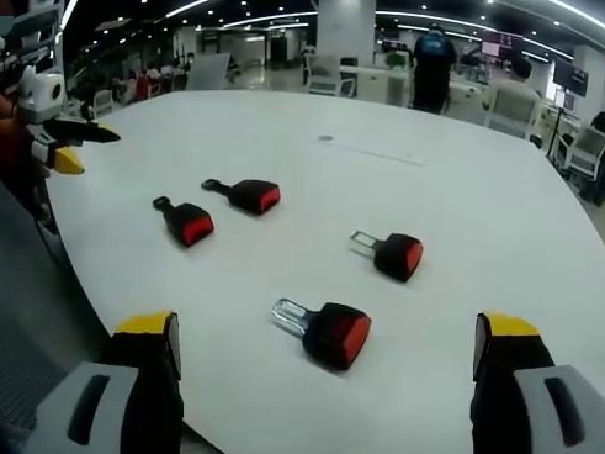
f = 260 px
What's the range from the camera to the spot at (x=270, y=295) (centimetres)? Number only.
27.0
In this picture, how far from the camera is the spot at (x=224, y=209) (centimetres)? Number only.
39.9
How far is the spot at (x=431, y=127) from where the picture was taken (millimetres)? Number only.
755
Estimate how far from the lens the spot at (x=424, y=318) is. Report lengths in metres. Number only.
0.234
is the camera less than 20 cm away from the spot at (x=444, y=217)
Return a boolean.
false
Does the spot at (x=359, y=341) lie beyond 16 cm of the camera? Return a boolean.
true
